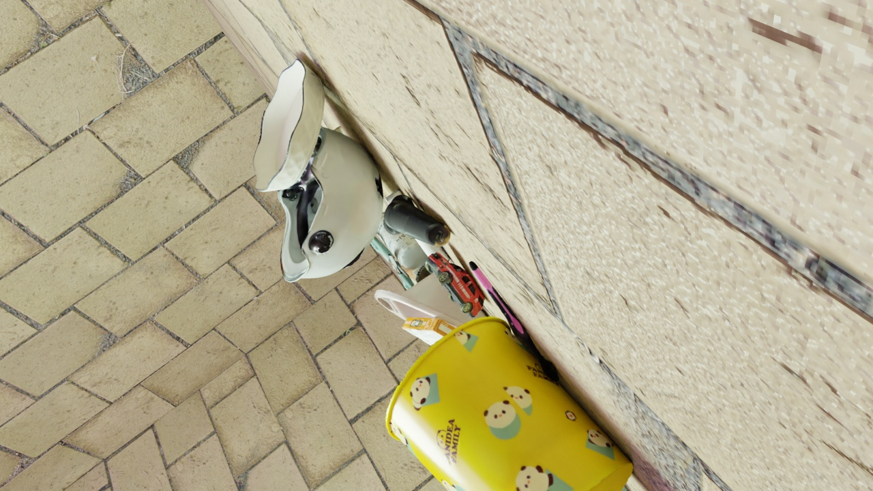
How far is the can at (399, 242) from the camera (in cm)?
121.2
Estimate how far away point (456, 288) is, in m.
0.90
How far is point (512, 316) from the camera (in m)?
0.79
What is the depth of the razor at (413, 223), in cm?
87.3
